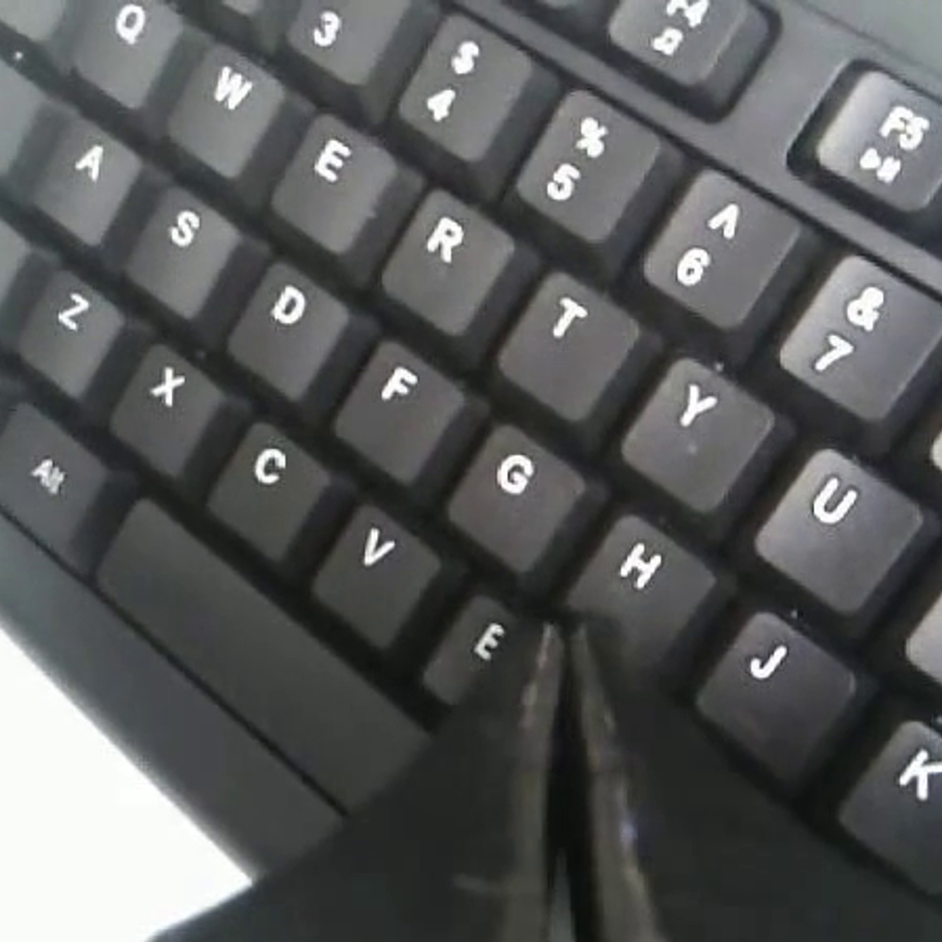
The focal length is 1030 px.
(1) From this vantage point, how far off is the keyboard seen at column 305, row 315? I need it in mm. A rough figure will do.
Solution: 137
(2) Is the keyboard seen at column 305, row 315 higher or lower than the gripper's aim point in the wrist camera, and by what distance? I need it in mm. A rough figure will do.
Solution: up: 44
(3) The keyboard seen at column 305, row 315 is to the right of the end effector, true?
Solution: no
